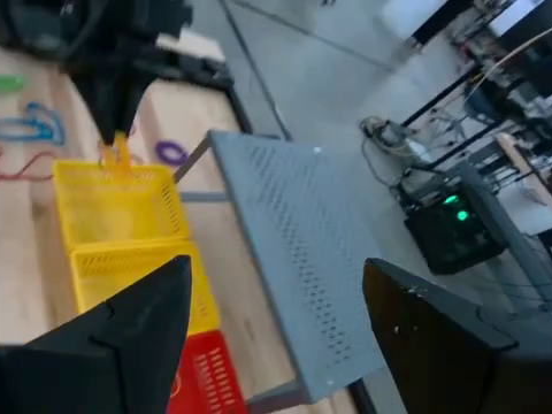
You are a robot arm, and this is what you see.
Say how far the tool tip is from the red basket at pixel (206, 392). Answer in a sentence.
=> The gap between the jaw tips and the red basket is about 38.7 cm.
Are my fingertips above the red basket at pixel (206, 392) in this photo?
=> Yes.
